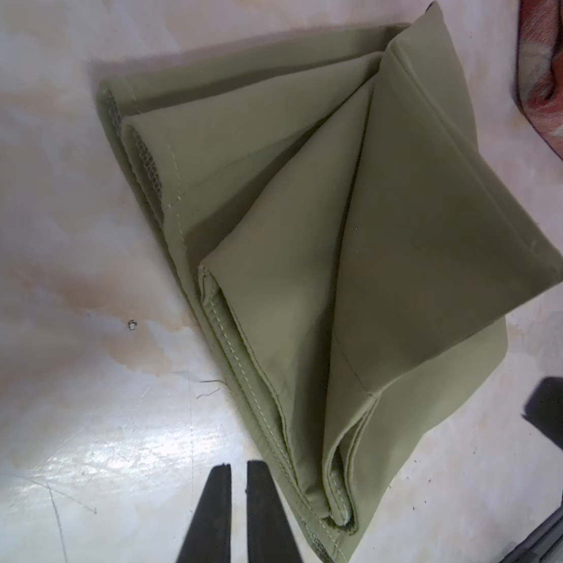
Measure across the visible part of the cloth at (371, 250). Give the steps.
Actual size ≈ 12.3 cm
Edges: (204, 336), (503, 184)
Size in the image = sqrt((503 - 204)^2 + (336 - 184)^2) = 335 px
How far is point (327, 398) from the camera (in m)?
0.150
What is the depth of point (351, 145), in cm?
15.1
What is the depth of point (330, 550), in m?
0.172
